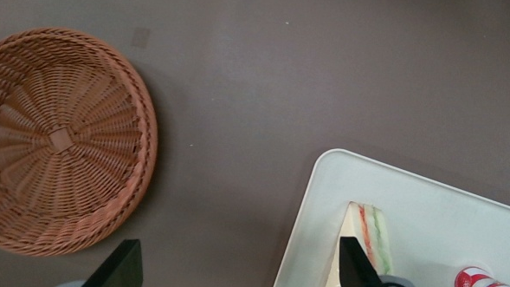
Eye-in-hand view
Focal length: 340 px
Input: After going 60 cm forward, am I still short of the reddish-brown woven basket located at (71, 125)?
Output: No.
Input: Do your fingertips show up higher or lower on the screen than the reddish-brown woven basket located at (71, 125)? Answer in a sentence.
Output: In the 2D image, the fingertips appear lower than the reddish-brown woven basket located at (71, 125).
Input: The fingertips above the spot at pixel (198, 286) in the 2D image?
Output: Yes.
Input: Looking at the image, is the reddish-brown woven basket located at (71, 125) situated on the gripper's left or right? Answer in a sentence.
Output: I'd say left.
